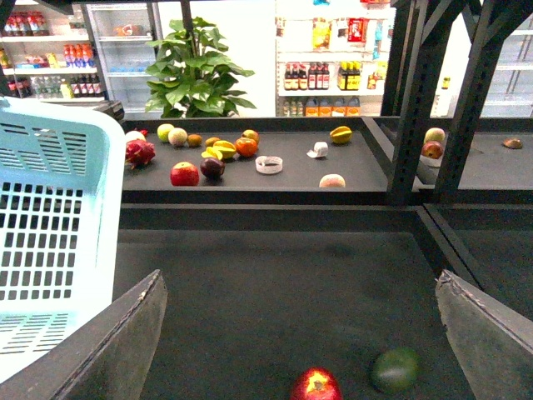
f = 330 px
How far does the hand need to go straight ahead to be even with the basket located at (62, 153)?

12.5 in.

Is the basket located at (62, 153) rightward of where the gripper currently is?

No.

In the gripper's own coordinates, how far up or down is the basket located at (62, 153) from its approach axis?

Down 3.3 in.

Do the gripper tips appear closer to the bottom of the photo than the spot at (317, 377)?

No.

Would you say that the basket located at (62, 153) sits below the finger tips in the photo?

No.

